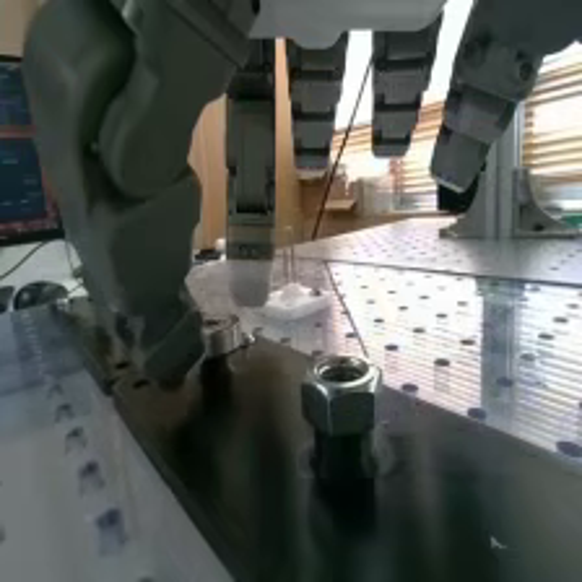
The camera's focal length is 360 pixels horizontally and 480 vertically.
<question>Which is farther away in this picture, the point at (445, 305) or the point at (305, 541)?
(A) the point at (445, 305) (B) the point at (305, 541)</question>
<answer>A</answer>
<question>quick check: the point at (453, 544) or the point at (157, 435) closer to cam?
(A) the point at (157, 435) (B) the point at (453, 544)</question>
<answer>B</answer>
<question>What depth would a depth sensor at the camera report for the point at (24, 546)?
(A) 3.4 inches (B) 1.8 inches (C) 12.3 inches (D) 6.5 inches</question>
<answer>A</answer>
